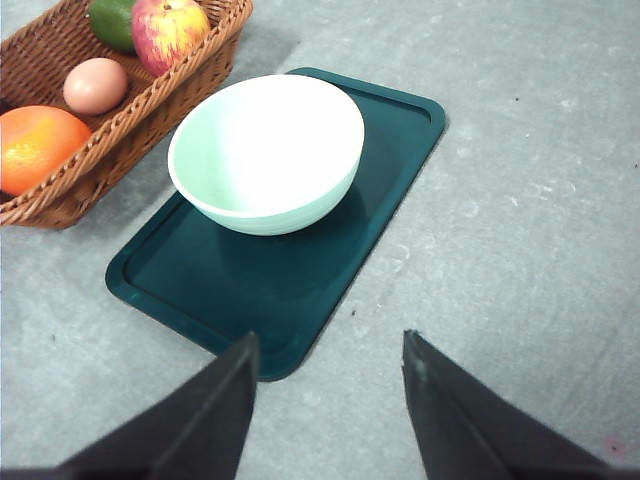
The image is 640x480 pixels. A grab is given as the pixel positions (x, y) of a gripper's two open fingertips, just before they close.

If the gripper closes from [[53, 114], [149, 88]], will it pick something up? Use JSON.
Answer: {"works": true}

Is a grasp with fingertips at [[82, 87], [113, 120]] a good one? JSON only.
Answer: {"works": true}

